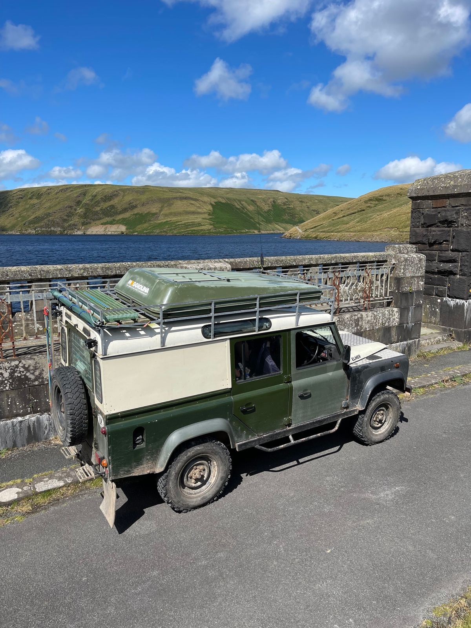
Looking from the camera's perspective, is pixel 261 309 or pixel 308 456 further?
pixel 308 456

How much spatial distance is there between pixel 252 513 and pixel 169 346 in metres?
2.07

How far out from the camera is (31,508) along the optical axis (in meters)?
4.79

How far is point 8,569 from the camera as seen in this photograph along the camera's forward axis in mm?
3938

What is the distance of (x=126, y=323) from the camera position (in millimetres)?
4379

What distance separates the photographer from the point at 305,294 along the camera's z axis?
529 centimetres

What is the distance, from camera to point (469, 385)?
8.86 metres

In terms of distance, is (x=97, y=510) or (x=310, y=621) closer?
(x=310, y=621)

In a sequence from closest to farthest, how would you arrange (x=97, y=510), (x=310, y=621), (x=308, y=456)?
(x=310, y=621) < (x=97, y=510) < (x=308, y=456)

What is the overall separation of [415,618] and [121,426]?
291cm

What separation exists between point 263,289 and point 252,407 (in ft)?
4.41

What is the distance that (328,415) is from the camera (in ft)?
18.5

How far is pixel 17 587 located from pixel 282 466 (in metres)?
3.19

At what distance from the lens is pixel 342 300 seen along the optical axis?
10.7 m

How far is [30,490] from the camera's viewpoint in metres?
5.02

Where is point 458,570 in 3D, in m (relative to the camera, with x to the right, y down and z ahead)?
(2.01, 2.31, 3.94)

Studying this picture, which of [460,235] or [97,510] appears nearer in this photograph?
[97,510]

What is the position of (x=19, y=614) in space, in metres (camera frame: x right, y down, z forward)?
(-1.71, 2.38, 3.47)

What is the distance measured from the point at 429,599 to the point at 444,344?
903 cm

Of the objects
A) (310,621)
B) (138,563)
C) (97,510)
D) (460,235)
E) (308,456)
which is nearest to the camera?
(310,621)

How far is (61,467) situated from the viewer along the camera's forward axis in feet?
18.4

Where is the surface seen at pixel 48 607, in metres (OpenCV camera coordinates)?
(-1.51, 2.37, 3.54)

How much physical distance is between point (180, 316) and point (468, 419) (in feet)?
18.1
